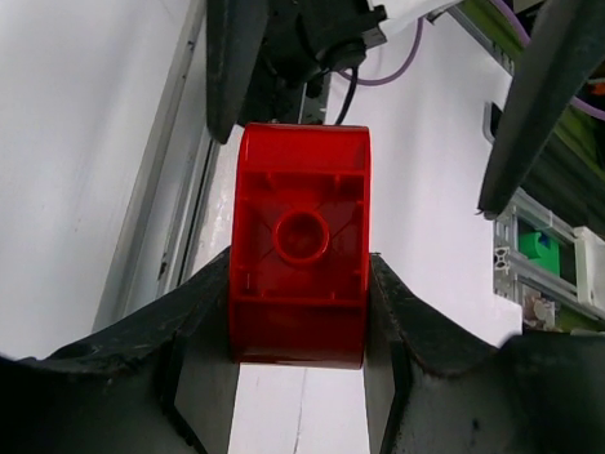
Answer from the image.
### how far away is the spot at pixel (x=134, y=65) from the camera in this shot
Answer in centimeters.
roughly 44.8 centimetres

### Depth ordering question: the red lego @ (x=301, y=246) in front of the spot at pixel (x=47, y=192) relative to the camera? True or false?
true

### Estimate, in the real 3D scene, the distance from the red lego @ (x=301, y=246) to the spot at pixel (x=603, y=222). Answer in centimeters.
roughly 430.0 centimetres

### What's the distance to the spot at pixel (x=400, y=167) from the camera position in centimeters?
roughly 67.9 centimetres

### Please report the distance between the lens and the spot at pixel (x=312, y=52). Answer in centimeters.
roughly 49.4 centimetres

### Going by depth from the camera, is the spot at pixel (x=603, y=222) the nearer one relative to the spot at pixel (x=296, y=324)? True or false?
false

